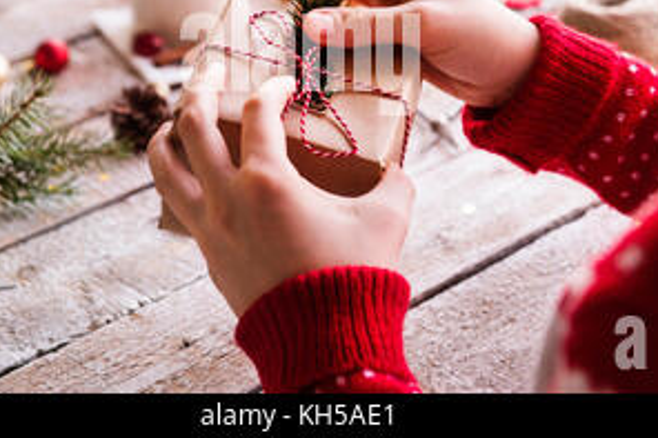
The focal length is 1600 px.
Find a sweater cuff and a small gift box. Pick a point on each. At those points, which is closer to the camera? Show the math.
Sweater cuff: at (327, 327), depth: about 81.9 cm
Small gift box: at (323, 101), depth: about 90.4 cm
Compare the depths: 81.9 < 90.4
Closer to the camera: sweater cuff
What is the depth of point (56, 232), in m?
1.03
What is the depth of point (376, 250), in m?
0.84
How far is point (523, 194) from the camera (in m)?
1.06
